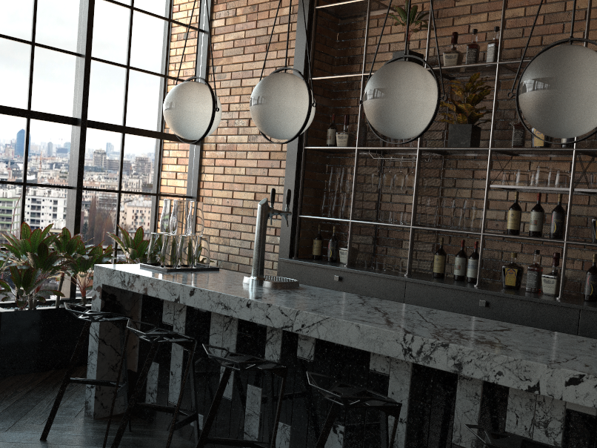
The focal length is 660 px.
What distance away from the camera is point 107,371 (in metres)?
3.92

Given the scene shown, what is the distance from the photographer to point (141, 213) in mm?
5981

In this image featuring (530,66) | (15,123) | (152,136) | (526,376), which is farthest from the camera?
(152,136)

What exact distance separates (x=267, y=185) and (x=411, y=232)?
151 cm

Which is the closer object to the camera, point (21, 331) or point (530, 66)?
point (530, 66)

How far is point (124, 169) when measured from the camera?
19.1 ft

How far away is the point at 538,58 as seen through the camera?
2.38 m

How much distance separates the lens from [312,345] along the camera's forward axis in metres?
3.02

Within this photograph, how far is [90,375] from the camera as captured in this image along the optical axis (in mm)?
3907

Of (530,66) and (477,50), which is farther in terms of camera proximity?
(477,50)

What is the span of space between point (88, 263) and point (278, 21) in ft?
8.41

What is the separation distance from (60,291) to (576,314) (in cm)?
367

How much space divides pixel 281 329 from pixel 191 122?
134 centimetres

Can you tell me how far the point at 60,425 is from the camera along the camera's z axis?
3.74 m

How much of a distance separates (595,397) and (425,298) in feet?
8.35

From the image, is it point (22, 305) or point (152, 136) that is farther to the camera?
point (152, 136)

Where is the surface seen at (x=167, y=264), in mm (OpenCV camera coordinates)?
(-768, 238, 3895)

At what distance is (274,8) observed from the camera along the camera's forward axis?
574cm

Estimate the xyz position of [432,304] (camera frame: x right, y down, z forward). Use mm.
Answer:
(921, 554, 4482)

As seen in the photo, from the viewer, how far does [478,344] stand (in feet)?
7.69

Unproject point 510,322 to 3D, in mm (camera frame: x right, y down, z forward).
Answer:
(1342, 621, 4093)

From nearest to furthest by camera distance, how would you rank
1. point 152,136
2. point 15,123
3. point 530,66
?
point 530,66
point 15,123
point 152,136

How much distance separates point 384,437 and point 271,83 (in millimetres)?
1767
